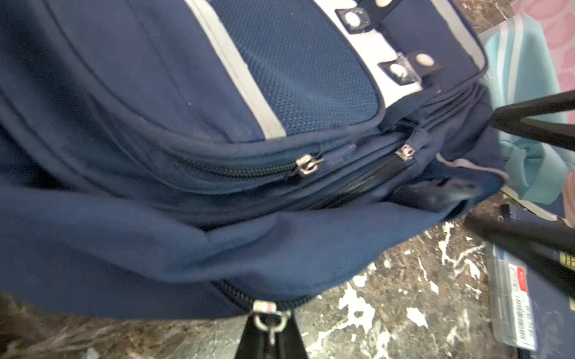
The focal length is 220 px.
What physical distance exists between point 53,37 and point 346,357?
9.63 inches

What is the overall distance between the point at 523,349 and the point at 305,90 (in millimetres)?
362

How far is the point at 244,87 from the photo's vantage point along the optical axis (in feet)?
0.31

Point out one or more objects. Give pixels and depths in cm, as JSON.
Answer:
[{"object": "metal zipper slider", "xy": [268, 318], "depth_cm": 7.8}]

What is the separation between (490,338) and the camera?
0.834ft

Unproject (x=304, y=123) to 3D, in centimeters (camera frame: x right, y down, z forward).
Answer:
(0.7, -2.4, 10.4)

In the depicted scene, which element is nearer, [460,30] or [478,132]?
[478,132]

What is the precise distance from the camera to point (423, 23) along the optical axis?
229mm

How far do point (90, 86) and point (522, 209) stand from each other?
475mm

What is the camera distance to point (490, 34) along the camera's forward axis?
13.10 inches

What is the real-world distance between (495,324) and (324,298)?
0.22 meters

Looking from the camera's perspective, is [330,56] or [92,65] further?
[330,56]

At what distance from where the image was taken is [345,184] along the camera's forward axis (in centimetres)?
12.6

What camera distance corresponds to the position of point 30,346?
0.343ft

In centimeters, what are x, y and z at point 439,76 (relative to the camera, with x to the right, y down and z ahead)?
(13.0, -8.3, 20.6)

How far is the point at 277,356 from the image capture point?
0.215ft

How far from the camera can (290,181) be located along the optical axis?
108 millimetres

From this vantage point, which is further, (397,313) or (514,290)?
(514,290)
